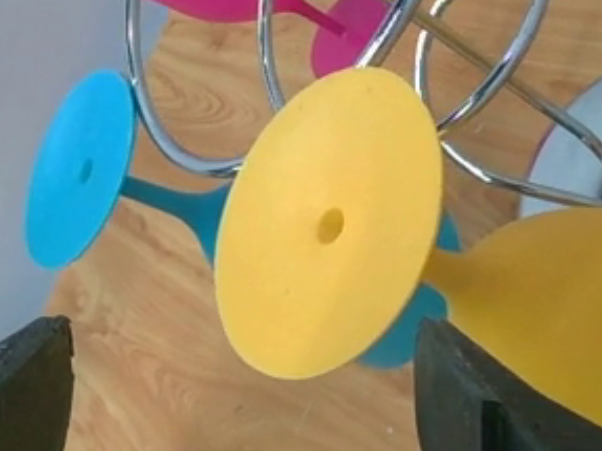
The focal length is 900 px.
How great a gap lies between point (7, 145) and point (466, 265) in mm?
689

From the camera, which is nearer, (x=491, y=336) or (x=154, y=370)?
(x=491, y=336)

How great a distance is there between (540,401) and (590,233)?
161 millimetres

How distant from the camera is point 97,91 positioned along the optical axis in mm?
326

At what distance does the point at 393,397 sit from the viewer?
19.58 inches

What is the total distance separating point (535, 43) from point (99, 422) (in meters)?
0.443

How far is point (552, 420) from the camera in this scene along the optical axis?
9.9 cm

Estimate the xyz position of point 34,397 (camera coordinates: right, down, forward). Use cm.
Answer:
(-3.7, 2.4, 12.3)

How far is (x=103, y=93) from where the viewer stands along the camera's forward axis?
0.321 metres

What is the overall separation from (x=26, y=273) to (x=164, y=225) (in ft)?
0.772

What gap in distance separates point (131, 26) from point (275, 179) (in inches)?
4.70

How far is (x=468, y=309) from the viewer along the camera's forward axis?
242 millimetres

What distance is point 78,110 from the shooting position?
1.100 feet

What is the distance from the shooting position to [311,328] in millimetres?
202

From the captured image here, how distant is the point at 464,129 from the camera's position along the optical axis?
0.517 meters

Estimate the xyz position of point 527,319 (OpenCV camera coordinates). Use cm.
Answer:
(5.9, 2.5, 24.0)

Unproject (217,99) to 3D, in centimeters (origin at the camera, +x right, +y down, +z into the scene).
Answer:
(-6.8, -10.2, 72.9)

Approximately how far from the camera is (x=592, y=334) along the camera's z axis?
0.240 meters

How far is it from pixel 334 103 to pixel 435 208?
0.153ft
